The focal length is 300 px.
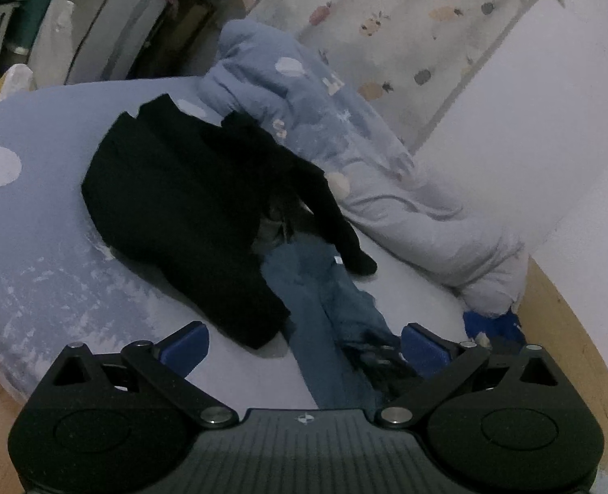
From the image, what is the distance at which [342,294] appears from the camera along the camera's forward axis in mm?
443

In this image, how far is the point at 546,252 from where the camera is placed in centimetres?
133.9

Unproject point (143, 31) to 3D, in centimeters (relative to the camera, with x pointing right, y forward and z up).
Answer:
(-53.9, 72.0, 72.5)

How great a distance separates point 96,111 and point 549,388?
644mm

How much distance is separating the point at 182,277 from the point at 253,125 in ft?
1.282

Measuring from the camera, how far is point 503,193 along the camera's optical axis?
1.301 meters

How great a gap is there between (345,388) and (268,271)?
7.39 inches

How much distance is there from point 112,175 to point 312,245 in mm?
346

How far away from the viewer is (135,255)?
27.2 centimetres

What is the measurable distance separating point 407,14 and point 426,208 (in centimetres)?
88.1

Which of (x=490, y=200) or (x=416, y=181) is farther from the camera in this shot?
(x=490, y=200)

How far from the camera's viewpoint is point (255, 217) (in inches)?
16.15

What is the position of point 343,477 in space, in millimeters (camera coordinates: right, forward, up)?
(7, 41, -40)

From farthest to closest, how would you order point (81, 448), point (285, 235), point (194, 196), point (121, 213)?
point (285, 235) > point (194, 196) > point (121, 213) > point (81, 448)

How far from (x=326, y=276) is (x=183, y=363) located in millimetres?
386

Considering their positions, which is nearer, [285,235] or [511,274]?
[285,235]

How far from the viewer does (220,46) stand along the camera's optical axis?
2.674ft

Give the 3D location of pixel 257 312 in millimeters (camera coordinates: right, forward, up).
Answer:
(-48, 309, -68)

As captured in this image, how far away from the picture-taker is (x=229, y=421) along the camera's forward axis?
5.8 centimetres

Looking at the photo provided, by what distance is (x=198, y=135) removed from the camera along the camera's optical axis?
15.18 inches

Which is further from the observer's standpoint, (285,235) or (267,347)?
(285,235)

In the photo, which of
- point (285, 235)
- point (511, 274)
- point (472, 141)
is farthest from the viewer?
point (472, 141)

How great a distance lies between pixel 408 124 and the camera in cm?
123.3
